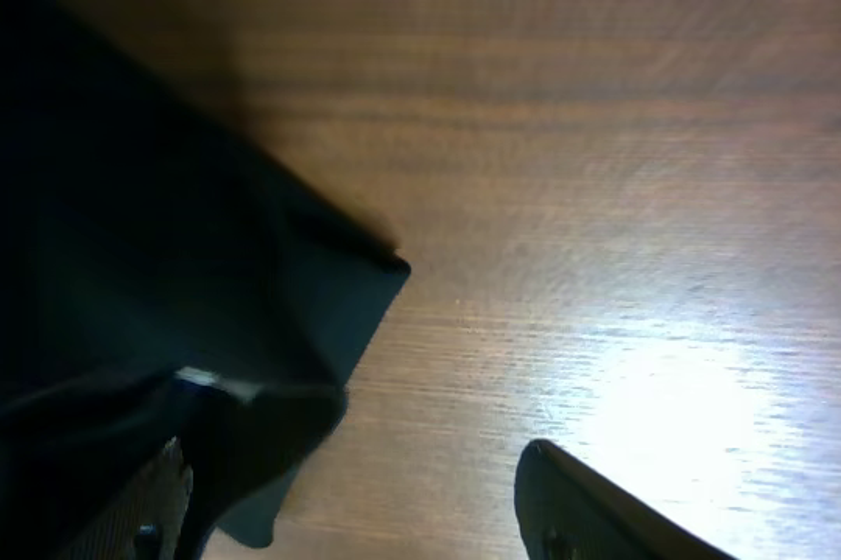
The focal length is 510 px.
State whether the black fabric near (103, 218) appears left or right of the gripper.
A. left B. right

A. left

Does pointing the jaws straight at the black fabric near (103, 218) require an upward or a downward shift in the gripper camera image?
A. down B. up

B. up

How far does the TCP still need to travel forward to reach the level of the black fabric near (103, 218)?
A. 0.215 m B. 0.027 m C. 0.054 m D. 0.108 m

D. 0.108 m

